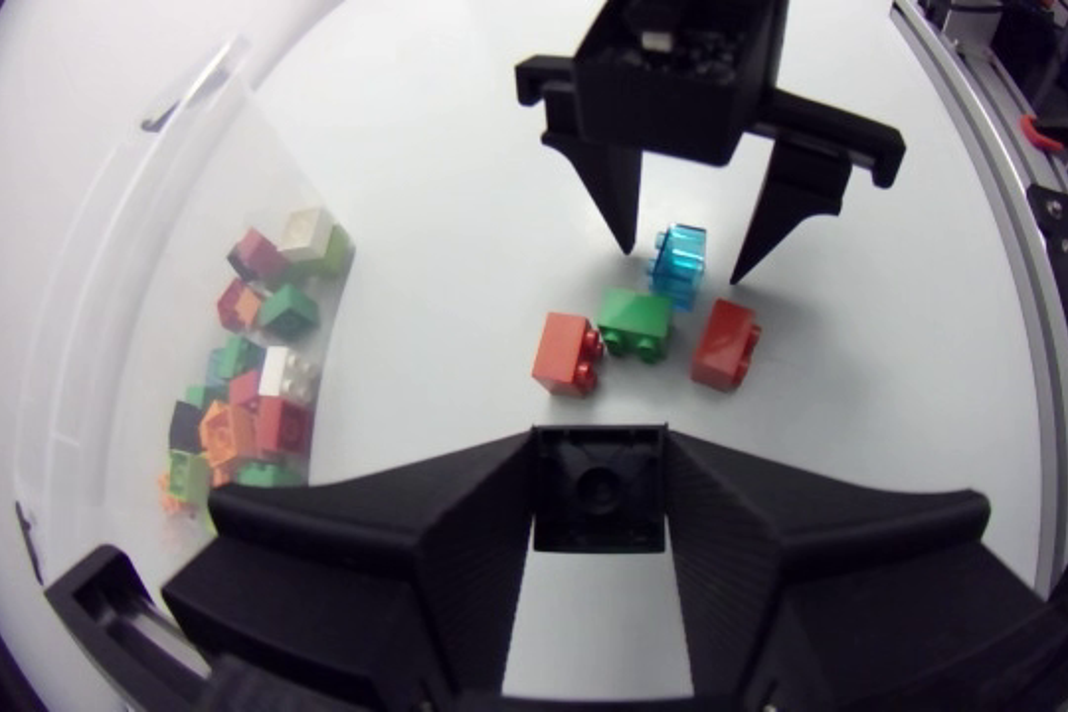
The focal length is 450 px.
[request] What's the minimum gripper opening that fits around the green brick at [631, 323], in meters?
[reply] Roughly 0.032 m.
